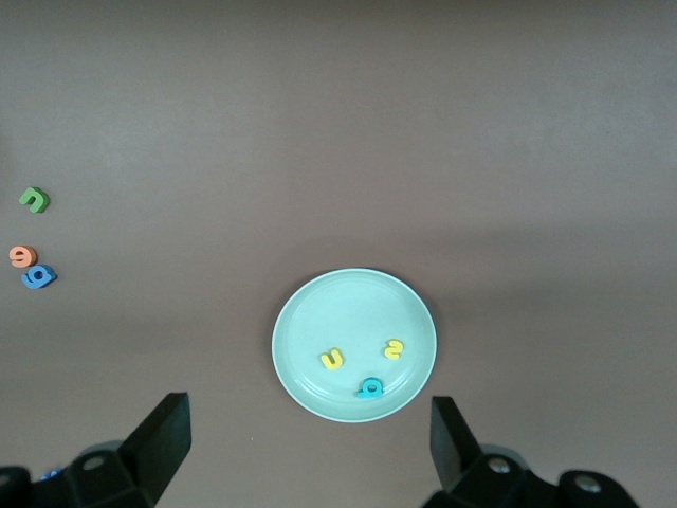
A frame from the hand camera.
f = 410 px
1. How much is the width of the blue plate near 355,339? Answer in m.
0.197 m
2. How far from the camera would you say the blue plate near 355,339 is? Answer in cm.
50.9 cm
